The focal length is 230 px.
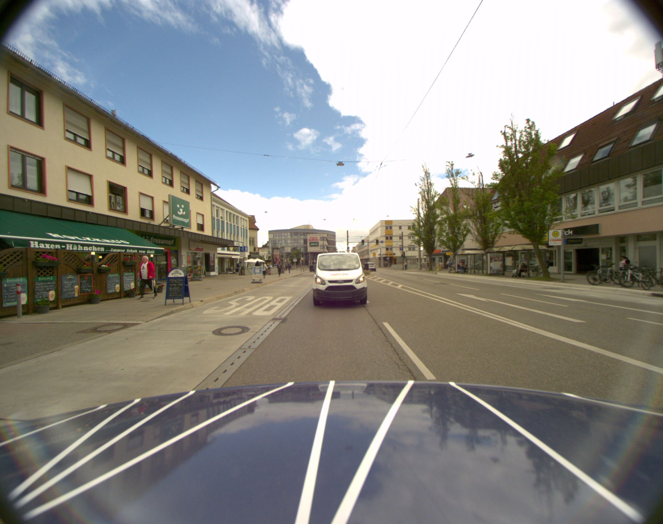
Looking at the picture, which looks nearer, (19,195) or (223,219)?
(19,195)

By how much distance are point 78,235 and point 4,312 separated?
405 cm

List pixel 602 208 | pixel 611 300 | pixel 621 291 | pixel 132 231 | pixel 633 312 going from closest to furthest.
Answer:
pixel 633 312
pixel 611 300
pixel 621 291
pixel 132 231
pixel 602 208

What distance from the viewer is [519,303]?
843 centimetres

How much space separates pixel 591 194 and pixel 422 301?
22.4 meters

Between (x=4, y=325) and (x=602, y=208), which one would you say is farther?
(x=602, y=208)

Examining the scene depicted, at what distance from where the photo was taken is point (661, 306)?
307 inches

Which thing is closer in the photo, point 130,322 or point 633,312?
point 130,322

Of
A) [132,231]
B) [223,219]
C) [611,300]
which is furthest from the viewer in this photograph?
[223,219]

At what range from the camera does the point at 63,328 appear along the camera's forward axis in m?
5.78

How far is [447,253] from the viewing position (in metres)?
39.6

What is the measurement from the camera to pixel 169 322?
21.6 ft

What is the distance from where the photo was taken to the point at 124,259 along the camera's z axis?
9.57 meters

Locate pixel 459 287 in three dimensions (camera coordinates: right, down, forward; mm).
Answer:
(7236, 1329, 13343)

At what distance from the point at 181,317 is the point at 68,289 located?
3.95m

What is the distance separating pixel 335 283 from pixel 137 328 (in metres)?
5.47

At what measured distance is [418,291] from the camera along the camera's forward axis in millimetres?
12191

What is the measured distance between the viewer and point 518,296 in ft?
33.4

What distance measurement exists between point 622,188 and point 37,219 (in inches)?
1292

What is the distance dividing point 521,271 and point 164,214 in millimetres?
29266

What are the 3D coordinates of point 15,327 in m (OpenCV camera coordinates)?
(-8.18, 1.62, 6.00)

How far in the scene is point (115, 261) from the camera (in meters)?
9.22

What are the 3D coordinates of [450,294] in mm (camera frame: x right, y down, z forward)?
(5510, 1379, 10926)
